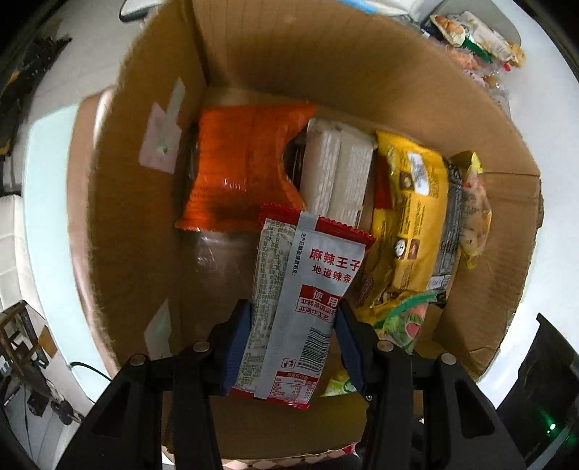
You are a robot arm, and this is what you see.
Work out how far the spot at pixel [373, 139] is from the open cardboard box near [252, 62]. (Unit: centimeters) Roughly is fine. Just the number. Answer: 10
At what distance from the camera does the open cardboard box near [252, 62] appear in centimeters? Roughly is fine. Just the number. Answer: 10
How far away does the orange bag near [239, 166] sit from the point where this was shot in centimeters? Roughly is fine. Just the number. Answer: 11
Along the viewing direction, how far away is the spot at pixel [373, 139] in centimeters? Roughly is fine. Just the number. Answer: 14
